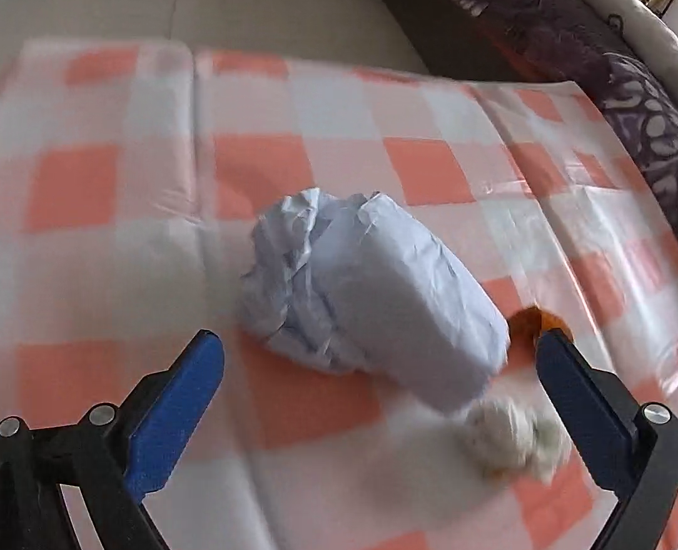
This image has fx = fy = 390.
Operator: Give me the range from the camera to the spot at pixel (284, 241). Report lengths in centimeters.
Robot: roughly 13.5 centimeters
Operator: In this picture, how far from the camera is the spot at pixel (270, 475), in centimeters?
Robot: roughly 15.0 centimeters
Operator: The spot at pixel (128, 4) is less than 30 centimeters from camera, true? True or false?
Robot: false
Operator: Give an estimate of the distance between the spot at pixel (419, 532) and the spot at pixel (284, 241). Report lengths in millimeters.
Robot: roughly 149 millimeters
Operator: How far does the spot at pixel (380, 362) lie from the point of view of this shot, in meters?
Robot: roughly 0.156 meters
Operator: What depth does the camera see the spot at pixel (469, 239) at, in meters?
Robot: roughly 0.239 meters
